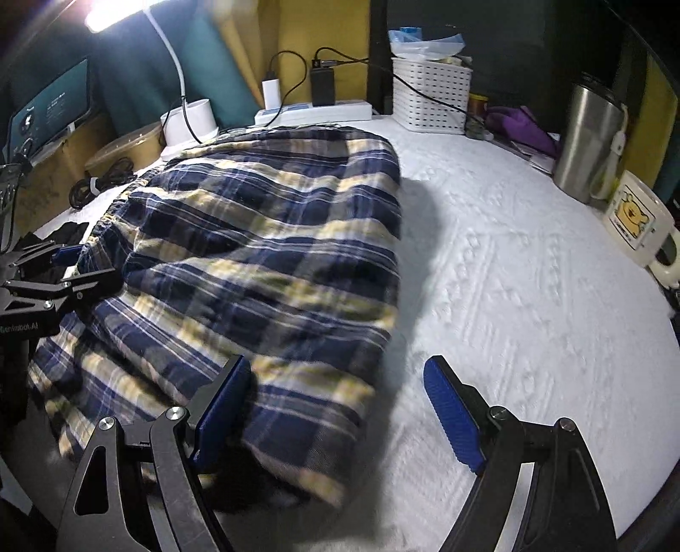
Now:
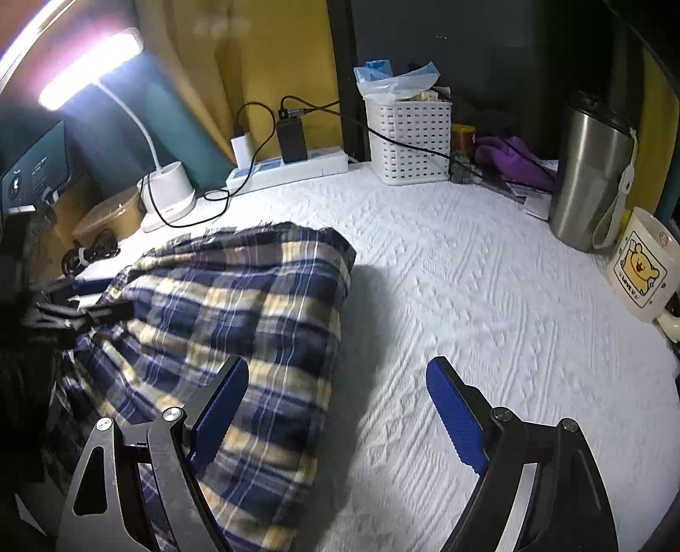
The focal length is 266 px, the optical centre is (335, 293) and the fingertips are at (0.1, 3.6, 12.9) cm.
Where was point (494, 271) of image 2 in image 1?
[511, 197]
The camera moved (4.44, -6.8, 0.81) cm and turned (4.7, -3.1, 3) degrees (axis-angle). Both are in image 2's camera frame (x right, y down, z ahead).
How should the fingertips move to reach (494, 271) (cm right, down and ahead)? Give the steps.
Match in image 1: (511, 197)
Lens distortion: too large to triangulate
Depth ≈ 19.5 cm
Right of the camera ≈ 13.4 cm
Down from the camera ≈ -1.9 cm
From the fingertips = (right, down, depth) - fingertips = (13.4, -1.9, 19.5) - (0.1, 3.6, 12.9) = (13.3, -5.5, 6.6) cm
If I closed now, would that point be between the fingertips? no
